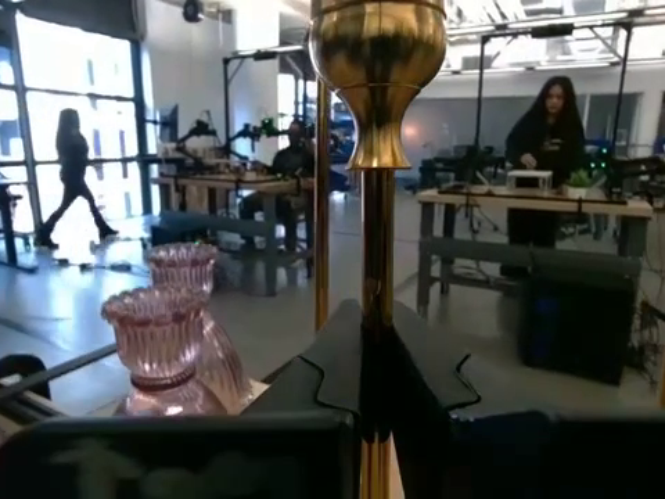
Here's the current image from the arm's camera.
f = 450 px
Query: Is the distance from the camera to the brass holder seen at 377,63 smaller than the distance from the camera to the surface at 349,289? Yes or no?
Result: yes
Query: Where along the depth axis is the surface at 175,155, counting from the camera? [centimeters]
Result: 378.8 cm
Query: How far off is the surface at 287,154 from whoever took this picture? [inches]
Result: 139.9 in
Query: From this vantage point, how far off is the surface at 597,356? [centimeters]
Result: 215.7 cm
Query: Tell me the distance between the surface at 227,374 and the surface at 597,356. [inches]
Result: 93.6 in
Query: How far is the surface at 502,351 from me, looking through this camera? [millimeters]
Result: 2445 mm
